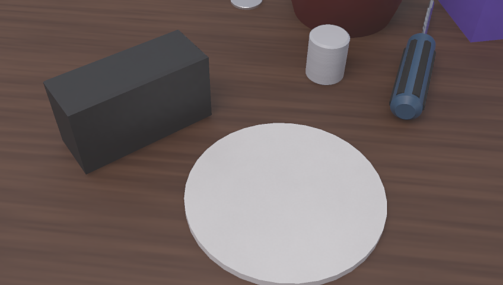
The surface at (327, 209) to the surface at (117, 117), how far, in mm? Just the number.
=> 104
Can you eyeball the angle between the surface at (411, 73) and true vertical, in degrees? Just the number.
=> 81
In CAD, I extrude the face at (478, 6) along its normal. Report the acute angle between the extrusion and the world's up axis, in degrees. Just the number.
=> 90
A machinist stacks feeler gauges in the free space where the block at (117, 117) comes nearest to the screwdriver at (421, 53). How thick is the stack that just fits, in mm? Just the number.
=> 94
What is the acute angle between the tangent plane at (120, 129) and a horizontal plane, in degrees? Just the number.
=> 90
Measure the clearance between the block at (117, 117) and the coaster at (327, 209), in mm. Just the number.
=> 20
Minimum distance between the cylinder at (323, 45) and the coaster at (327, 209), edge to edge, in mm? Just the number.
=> 38
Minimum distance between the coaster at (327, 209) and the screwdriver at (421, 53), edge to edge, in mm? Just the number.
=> 33
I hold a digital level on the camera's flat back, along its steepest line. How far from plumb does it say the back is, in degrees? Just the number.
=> 46
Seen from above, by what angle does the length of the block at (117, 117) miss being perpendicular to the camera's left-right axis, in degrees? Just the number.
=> 53
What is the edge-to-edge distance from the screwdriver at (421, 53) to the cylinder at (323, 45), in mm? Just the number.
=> 29
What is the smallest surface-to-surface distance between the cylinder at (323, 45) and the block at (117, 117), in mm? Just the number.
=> 63
